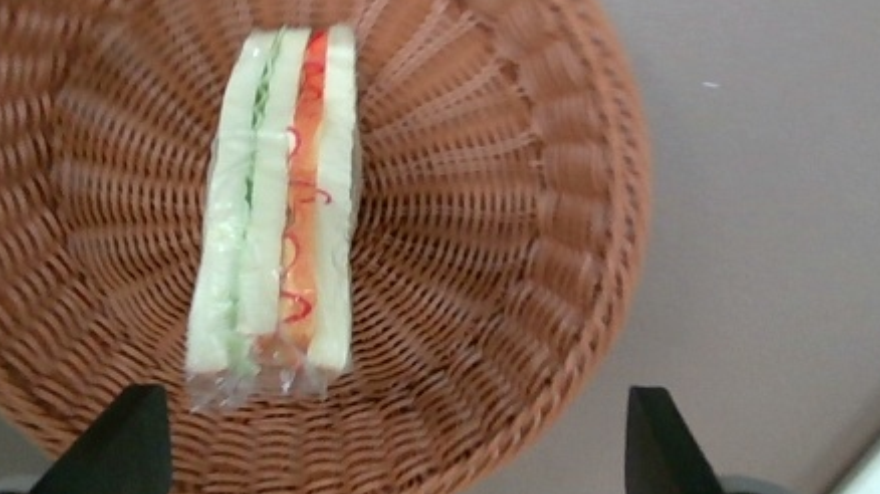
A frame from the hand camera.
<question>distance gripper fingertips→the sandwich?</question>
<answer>11.6 centimeters</answer>
